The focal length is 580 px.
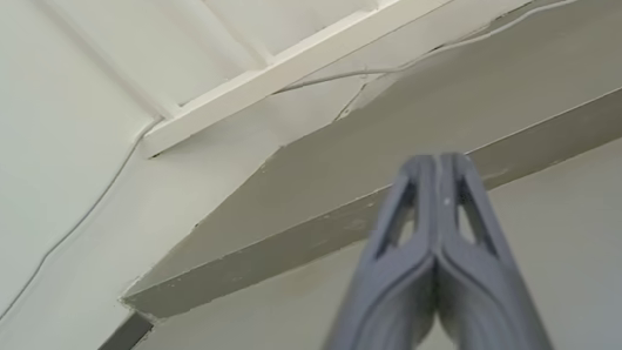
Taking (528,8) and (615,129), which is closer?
(615,129)

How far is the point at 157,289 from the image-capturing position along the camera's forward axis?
1.029 meters

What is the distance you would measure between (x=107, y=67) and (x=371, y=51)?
1.414 feet

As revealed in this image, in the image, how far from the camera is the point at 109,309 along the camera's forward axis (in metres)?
1.051

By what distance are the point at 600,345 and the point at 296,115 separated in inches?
27.56

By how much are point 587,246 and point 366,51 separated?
1.824 feet

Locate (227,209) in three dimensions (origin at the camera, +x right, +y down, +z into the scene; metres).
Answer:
(-0.143, 0.060, 1.058)

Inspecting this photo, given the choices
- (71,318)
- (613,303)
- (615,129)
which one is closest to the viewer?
(613,303)

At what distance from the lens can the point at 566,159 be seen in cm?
71.0

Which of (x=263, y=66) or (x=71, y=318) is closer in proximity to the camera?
(x=263, y=66)

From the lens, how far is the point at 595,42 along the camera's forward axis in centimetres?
72.1

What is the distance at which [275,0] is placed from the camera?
3.446 ft

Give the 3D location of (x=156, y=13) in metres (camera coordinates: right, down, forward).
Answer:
(-0.248, -0.262, 0.966)

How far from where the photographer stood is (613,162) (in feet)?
2.161

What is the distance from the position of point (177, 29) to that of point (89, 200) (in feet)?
1.008

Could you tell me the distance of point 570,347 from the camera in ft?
1.801

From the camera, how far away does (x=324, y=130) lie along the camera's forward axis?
1.040 m

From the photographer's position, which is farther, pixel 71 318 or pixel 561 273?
pixel 71 318

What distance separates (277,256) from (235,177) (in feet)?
0.746

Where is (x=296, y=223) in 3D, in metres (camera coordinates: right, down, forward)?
(-0.019, 0.072, 0.880)

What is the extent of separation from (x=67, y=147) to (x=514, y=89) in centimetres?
68.2

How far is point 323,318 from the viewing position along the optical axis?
31.98 inches

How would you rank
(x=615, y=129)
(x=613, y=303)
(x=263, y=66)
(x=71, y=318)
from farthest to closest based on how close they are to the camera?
(x=71, y=318)
(x=263, y=66)
(x=615, y=129)
(x=613, y=303)
